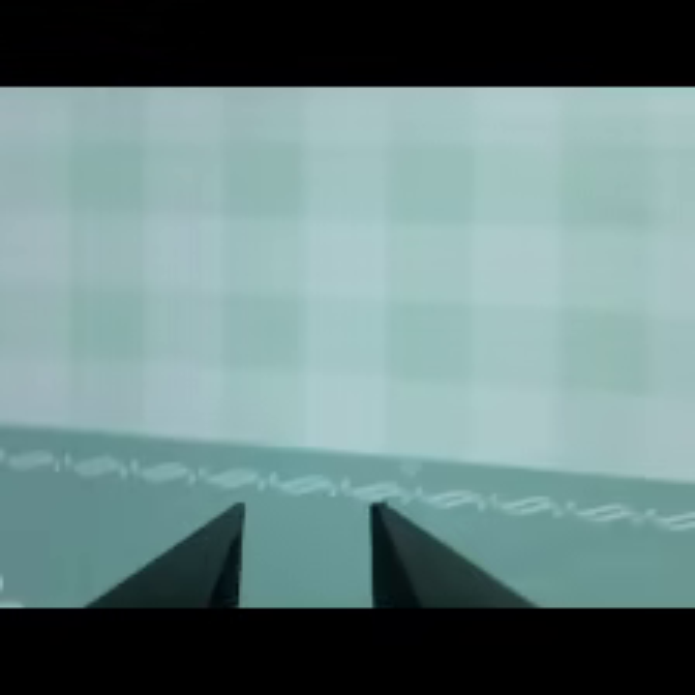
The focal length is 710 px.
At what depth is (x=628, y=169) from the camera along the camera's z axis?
320 millimetres

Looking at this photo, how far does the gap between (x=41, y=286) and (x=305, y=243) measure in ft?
0.447

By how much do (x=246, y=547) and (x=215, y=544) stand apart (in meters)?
0.199

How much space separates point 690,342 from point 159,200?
25.8cm

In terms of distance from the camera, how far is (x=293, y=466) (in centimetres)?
35.1

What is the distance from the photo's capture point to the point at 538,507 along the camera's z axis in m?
0.338

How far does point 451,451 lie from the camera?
34.1 centimetres

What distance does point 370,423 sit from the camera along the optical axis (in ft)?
1.131

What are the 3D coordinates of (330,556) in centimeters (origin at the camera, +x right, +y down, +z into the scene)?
(1.4, 8.4, 35.2)

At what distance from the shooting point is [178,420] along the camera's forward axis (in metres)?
0.357

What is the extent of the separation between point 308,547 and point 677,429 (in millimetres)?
181

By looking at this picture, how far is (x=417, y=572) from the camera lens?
0.149 meters

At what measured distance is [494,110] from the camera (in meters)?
0.333

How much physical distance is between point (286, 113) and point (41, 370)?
17.8 cm

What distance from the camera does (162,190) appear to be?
35.3cm

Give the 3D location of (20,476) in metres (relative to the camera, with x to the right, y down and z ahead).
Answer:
(-0.146, 0.047, 0.369)

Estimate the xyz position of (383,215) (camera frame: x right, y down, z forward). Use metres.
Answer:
(0.039, -0.081, 0.339)

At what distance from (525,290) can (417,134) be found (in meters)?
0.089
